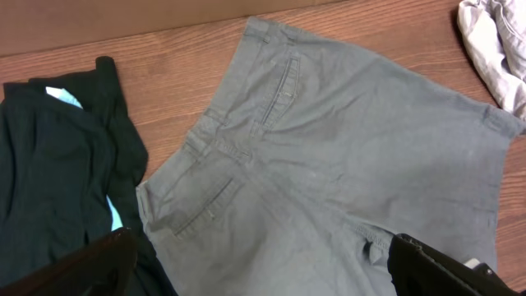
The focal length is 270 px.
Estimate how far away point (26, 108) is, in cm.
41.8
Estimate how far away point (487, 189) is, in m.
0.460
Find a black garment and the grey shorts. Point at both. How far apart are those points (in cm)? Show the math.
Black garment: pixel (74, 154), depth ≈ 40.1 cm
Grey shorts: pixel (339, 154), depth ≈ 45.9 cm
Difference in the image plane ≈ 41.6 cm
Depth difference = 45.9 - 40.1 = 5.8 cm
Total distance = √(difference in the image plane² + depth difference²) = √(41.6² + 5.8²) = 42.0 cm
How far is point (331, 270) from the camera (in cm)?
42.8
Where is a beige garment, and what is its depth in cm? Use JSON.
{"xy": [491, 19], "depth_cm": 46.9}
